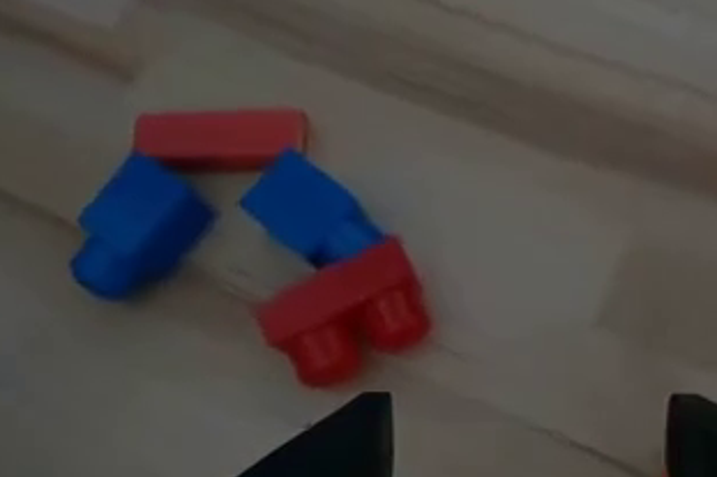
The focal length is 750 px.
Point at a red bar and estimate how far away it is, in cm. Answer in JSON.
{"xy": [220, 137], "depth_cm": 33.0}
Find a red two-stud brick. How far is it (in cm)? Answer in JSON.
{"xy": [337, 309], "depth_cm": 28.8}
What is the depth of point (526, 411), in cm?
30.4
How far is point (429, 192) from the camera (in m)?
0.331
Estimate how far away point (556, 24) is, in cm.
34.5
